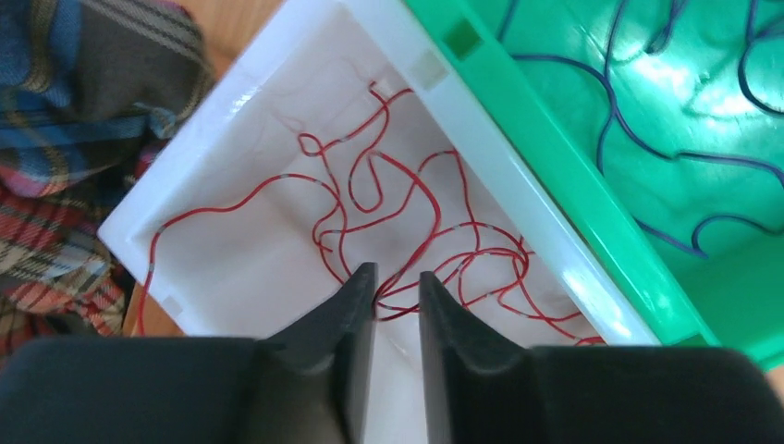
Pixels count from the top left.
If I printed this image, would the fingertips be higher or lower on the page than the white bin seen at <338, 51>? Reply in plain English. The fingertips are lower in the image.
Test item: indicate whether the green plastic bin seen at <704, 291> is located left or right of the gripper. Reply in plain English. Compared with the jaws, the green plastic bin seen at <704, 291> is off to the right.
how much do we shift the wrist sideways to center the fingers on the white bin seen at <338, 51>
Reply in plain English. In the left-right direction, the white bin seen at <338, 51> is displaced from the claw by 16 mm to the left.
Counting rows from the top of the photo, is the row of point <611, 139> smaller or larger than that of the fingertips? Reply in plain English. The row number is smaller for point <611, 139>.
